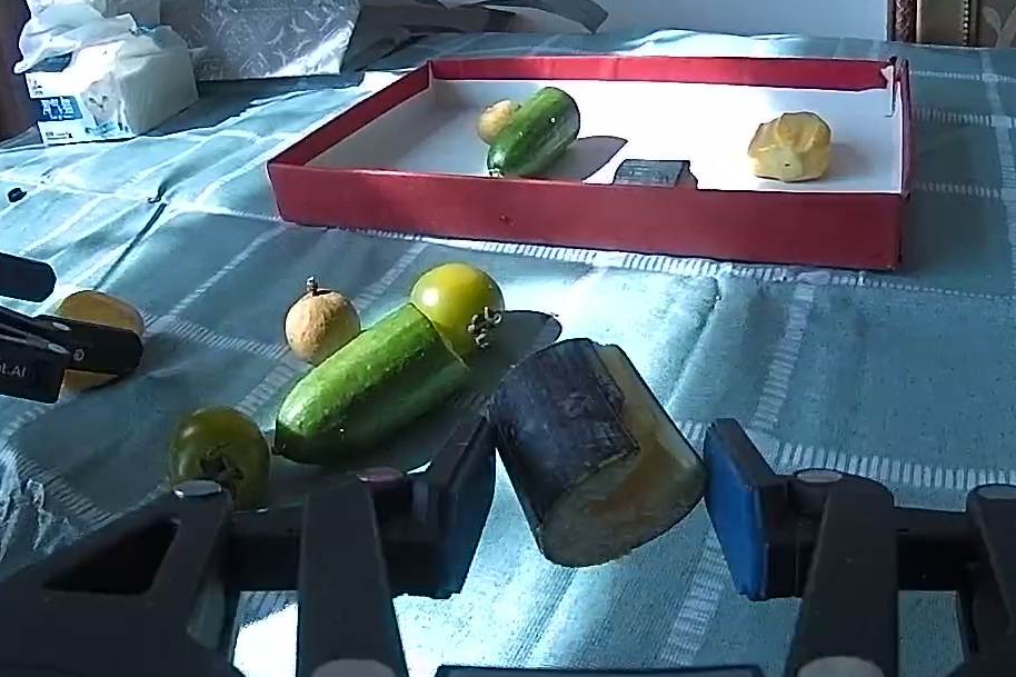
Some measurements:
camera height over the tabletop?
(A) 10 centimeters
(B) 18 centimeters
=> B
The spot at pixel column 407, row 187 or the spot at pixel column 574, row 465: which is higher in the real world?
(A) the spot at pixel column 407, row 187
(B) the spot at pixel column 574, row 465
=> B
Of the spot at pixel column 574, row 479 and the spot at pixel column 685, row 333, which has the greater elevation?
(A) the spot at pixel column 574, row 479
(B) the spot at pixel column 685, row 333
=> A
